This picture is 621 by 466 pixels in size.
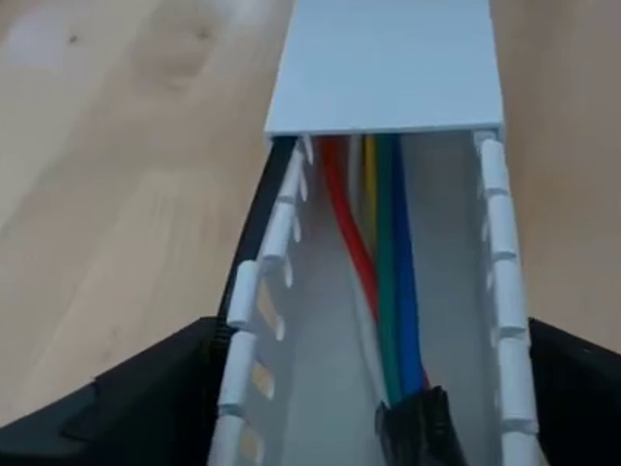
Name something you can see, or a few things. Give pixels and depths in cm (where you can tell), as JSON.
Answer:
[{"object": "multicoloured cables", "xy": [373, 248]}, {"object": "slotted white plastic channel", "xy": [387, 62], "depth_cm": 12.9}]

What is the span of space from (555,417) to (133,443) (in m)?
0.073

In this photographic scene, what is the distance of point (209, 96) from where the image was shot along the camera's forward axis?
0.202 m

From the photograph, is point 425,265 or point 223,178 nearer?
point 425,265

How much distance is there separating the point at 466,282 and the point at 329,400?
0.047 meters

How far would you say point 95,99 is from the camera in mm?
216

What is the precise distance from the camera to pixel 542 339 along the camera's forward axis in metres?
0.094

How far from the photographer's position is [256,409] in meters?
0.087

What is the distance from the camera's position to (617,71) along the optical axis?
0.168 metres

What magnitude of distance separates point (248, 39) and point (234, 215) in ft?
0.316

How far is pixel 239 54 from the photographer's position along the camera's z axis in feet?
0.702

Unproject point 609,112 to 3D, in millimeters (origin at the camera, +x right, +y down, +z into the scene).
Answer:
(96, -39, 158)

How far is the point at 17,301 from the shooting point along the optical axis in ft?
0.524

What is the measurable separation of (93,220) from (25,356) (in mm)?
49

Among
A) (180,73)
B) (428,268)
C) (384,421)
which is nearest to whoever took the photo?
(384,421)

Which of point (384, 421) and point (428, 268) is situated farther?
point (428, 268)

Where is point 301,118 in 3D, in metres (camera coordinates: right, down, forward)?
(-0.002, -0.027, 0.122)

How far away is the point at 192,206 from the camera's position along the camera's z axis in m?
0.169
